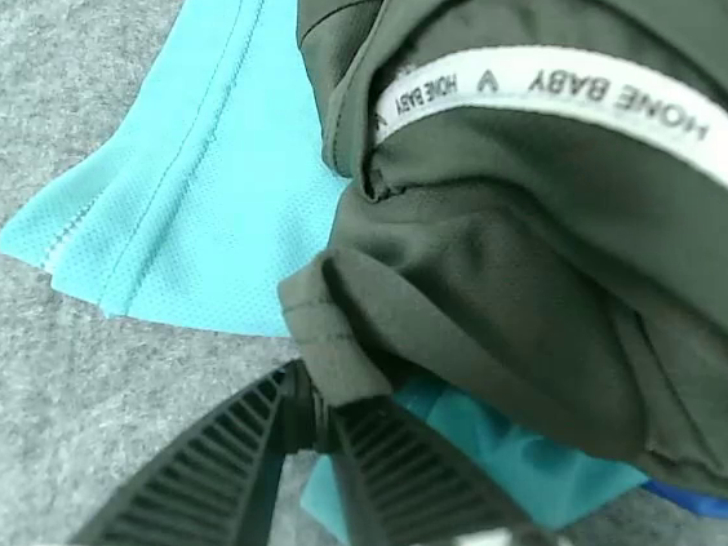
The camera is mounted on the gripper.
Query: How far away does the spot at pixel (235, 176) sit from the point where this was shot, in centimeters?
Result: 17.3 centimeters
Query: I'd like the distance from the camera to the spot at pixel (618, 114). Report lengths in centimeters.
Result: 8.8 centimeters
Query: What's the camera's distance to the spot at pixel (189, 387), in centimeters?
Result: 15.8 centimeters
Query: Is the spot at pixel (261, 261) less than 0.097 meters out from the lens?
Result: no
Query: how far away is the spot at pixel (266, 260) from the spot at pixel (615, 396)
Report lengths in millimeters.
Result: 93 millimeters
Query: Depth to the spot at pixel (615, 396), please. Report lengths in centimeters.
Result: 10.7 centimeters
